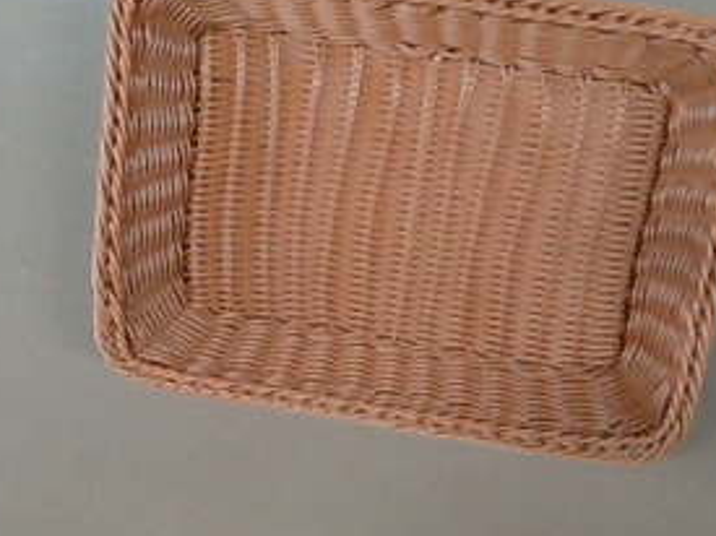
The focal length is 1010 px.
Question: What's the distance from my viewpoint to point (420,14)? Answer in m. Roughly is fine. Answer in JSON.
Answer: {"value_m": 0.55}

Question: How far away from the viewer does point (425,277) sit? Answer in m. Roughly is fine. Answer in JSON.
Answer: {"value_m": 0.61}

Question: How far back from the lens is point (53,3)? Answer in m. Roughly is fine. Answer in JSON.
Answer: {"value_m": 0.61}

